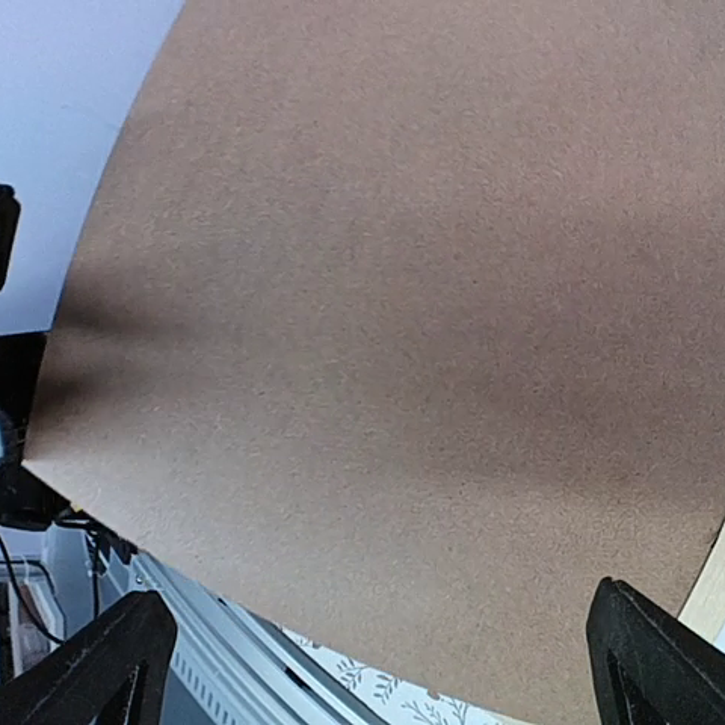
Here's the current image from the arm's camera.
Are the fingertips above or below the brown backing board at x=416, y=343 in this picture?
Below.
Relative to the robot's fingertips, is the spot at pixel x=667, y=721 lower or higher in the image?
Lower.
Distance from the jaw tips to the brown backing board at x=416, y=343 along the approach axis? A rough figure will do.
About 10 centimetres.
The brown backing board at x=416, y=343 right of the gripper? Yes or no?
Yes.
